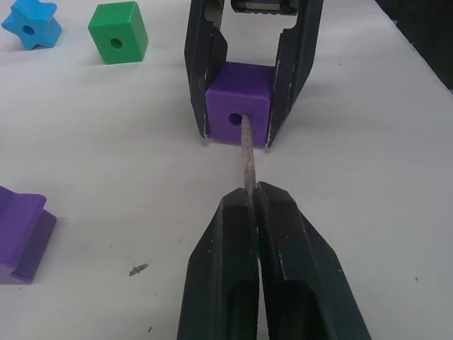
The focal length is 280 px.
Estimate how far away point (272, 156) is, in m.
0.139
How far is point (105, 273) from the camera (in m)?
0.111
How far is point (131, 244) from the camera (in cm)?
11.7
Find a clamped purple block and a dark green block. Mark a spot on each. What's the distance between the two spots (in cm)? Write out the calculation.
Clamped purple block: at (239, 113), depth ≈ 13.2 cm
Dark green block: at (117, 32), depth ≈ 18.4 cm
Difference across the image ≈ 10.2 cm
Depth difference = 18.4 − 13.2 = 5.2 cm
Distance = √(difference across the image² + depth difference²) = √(10.2² + 5.2²) = 11.4 cm
